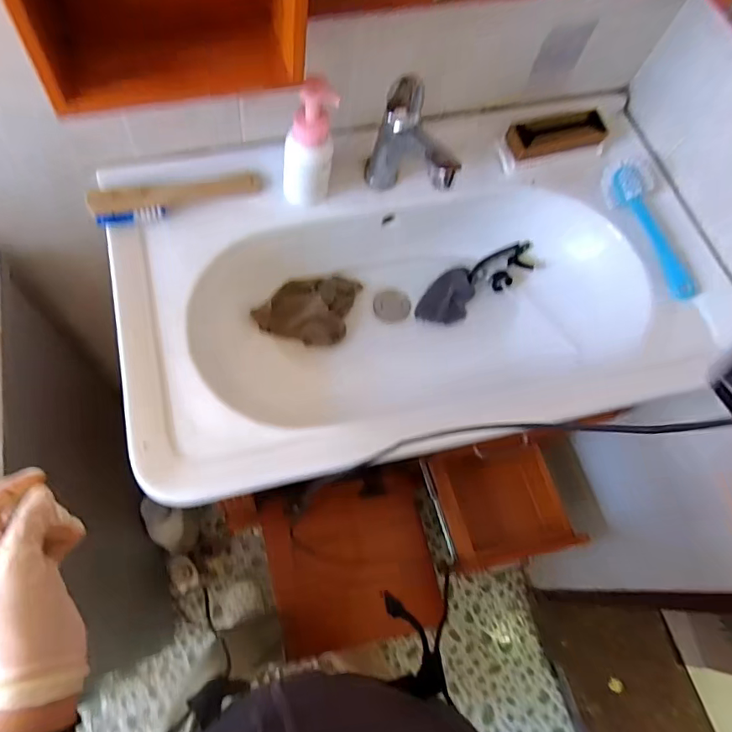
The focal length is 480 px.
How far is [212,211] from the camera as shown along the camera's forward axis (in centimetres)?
67.7

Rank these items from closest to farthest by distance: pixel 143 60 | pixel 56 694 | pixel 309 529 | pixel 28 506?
pixel 56 694 → pixel 28 506 → pixel 143 60 → pixel 309 529

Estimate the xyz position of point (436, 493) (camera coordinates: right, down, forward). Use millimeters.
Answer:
(128, 254, 959)

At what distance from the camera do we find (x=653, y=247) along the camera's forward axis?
73.5 cm

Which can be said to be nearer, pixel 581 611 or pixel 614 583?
pixel 614 583

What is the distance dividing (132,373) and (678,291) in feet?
2.357

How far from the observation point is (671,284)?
2.382 feet

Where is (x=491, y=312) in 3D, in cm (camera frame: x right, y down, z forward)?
(18.6, -7.9, 80.4)

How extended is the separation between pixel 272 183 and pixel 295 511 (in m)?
0.625

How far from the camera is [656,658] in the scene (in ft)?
4.071

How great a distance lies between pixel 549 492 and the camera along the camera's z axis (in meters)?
0.961

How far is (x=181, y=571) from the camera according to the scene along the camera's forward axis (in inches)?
38.65

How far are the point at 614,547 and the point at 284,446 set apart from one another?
788 mm

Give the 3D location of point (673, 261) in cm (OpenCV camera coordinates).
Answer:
(40.1, -13.4, 73.2)

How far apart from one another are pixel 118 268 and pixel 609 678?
1431mm

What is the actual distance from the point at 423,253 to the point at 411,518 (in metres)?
0.546

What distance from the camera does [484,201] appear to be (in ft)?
2.608

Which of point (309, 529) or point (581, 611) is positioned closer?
point (309, 529)

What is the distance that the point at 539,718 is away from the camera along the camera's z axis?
118.7 cm

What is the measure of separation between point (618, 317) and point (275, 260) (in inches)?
19.64

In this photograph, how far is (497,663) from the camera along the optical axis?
1.223 meters

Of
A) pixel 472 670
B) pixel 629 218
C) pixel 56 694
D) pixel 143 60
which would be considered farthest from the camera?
pixel 472 670

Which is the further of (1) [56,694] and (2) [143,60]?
(2) [143,60]
